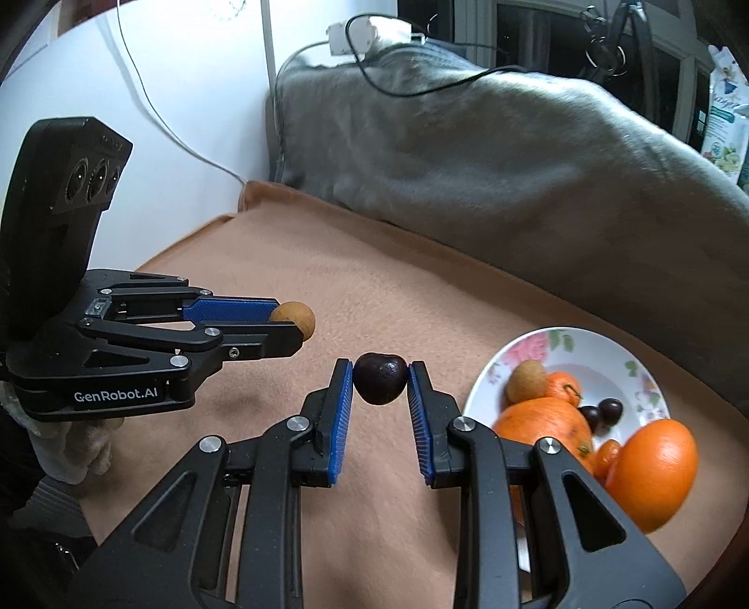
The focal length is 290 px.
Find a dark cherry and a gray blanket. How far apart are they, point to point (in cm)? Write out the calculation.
Dark cherry: pixel (380, 378), depth ≈ 11.6 cm
Gray blanket: pixel (492, 155), depth ≈ 19.7 cm
Offset across the image ≈ 17.1 cm
Depth offset = 19.7 − 11.6 = 8.1 cm
Distance = √(offset across the image² + depth offset²) = √(17.1² + 8.1²) = 18.9 cm
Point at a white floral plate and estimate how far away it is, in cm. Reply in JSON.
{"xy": [604, 349], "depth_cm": 17.2}
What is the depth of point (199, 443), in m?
0.062
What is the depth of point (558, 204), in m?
0.174
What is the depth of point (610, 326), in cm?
19.6
